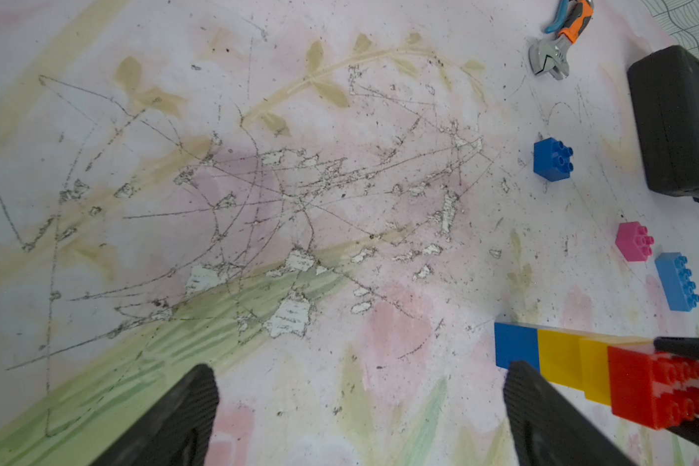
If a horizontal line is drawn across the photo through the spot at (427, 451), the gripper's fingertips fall above it.
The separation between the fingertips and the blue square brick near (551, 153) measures 12.4 in.
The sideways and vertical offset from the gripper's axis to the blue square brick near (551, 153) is 7.5 in to the right and 1.1 in down.
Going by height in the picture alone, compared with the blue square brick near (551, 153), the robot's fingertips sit lower.
